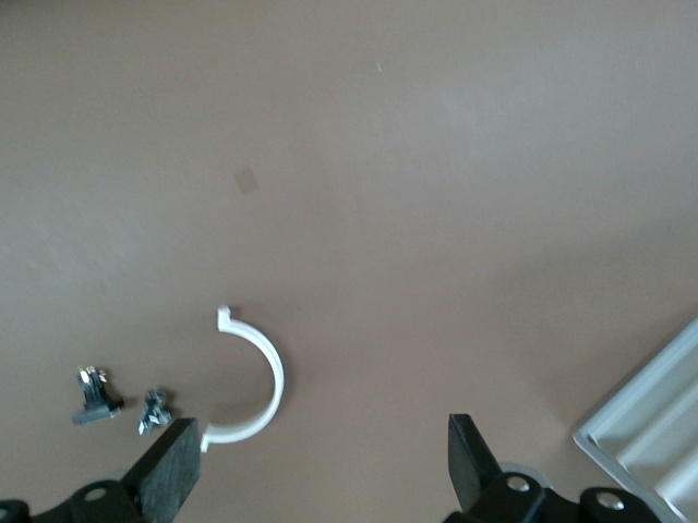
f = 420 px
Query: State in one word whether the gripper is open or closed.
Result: Open
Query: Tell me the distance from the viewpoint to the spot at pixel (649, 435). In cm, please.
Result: 50.3 cm
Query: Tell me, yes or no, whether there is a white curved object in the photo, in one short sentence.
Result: Yes, there is a white curved object in the photo.
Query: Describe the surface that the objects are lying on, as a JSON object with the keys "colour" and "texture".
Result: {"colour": "greyish brown", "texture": "smooth"}
